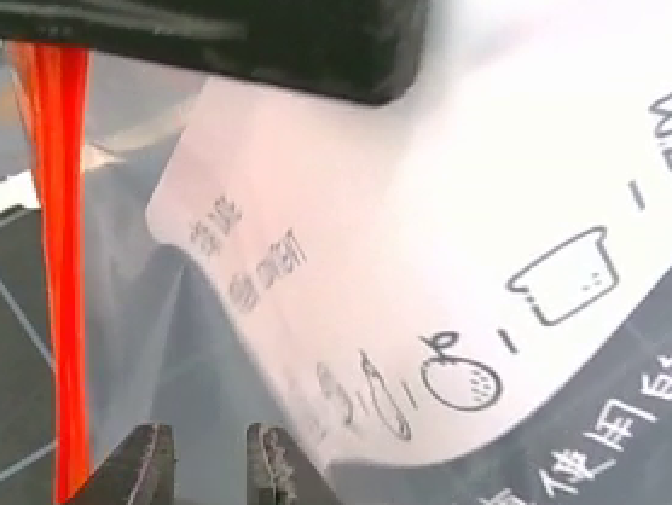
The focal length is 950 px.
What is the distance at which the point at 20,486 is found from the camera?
1.157 feet

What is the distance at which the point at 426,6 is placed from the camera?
3.00 inches

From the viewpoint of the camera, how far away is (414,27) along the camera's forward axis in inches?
2.97

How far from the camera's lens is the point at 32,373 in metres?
0.38

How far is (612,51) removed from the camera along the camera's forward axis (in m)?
0.09

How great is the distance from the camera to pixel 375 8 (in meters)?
0.07
